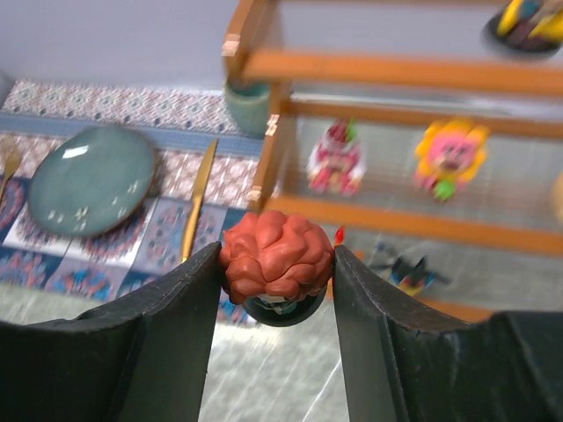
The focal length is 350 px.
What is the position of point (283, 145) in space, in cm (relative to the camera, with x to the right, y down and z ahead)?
(-0.5, -7.1, 38.3)

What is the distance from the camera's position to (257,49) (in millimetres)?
252

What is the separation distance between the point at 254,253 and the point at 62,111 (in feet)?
2.347

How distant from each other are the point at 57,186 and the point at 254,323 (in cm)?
40.2

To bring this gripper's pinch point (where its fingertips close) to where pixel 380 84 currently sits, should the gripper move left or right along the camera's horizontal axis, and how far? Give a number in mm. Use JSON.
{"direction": "right", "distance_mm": 64}

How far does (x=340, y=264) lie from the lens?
12.0 centimetres

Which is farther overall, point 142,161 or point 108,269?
point 142,161

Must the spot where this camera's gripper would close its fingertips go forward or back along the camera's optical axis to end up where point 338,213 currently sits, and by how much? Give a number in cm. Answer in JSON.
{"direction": "forward", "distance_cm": 17.8}

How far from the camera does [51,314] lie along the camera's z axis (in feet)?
1.573

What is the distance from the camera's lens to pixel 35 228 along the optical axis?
54.4 cm

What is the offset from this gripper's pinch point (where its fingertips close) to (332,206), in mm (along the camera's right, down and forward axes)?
(48, -22, 181)

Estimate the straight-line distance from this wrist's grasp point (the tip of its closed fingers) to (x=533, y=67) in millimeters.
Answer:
195

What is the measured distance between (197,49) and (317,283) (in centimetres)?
58.6

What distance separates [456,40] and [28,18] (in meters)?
0.682

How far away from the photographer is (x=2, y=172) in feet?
1.980

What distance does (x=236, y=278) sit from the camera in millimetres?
106

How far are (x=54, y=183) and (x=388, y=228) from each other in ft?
1.770

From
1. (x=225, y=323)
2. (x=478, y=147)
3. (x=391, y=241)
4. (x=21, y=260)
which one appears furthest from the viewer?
(x=21, y=260)

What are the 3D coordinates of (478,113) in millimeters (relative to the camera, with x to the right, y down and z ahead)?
(315, -159, 570)

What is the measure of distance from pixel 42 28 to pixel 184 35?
0.835 feet

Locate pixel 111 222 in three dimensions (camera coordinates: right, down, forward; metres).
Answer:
(-0.263, 0.020, 0.509)

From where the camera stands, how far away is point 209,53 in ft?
1.910

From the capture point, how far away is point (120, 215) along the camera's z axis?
20.22 inches

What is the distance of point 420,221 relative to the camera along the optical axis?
0.313 meters

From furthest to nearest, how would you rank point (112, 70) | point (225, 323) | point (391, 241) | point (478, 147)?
point (112, 70), point (391, 241), point (478, 147), point (225, 323)

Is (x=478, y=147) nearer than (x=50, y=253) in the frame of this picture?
Yes
